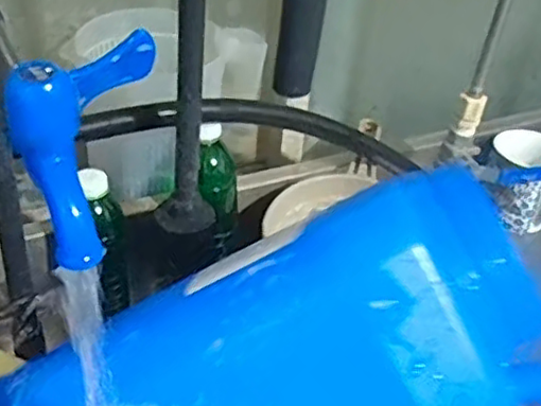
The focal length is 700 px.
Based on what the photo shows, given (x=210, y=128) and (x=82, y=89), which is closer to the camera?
(x=82, y=89)

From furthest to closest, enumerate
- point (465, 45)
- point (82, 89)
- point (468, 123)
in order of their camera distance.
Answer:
point (465, 45)
point (468, 123)
point (82, 89)

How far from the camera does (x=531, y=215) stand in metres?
0.863

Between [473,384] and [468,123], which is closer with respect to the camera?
[473,384]

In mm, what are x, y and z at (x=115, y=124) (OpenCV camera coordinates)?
(-134, -68, 597)

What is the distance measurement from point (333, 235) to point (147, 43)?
0.456 feet

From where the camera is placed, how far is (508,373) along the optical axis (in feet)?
1.402

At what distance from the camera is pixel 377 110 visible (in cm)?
90.9

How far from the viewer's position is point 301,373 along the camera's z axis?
36.2cm

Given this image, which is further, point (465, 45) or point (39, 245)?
point (465, 45)

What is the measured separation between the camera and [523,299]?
0.393 m

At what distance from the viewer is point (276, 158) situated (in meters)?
0.869

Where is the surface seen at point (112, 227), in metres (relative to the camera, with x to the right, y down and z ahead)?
(-0.146, 0.023, 0.640)

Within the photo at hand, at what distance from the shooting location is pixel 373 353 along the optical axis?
1.174 ft

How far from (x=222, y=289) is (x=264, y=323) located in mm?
32

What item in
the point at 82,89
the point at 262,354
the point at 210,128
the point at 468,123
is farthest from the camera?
the point at 468,123

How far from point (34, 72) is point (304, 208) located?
1.573 ft

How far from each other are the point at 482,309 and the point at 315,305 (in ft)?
0.295

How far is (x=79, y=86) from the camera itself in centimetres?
29.9

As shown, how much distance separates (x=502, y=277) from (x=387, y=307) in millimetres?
68

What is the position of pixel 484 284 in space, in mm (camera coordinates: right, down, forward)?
(112, 43, 370)

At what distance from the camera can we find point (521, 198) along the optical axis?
0.855 m

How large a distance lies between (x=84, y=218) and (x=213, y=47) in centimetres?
44.1
